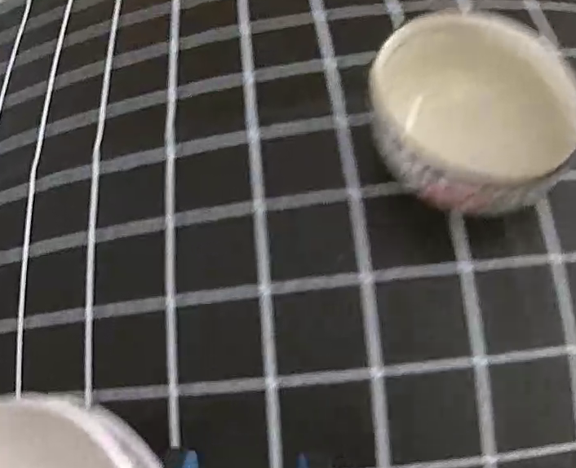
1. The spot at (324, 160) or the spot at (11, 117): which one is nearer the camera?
spot at (324, 160)
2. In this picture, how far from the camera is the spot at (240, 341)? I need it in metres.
0.245
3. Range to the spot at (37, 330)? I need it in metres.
0.267
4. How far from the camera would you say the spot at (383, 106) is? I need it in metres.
0.217
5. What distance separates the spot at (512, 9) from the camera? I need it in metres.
0.307
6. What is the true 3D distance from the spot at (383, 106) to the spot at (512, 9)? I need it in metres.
0.184
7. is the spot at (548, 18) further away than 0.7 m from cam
No.
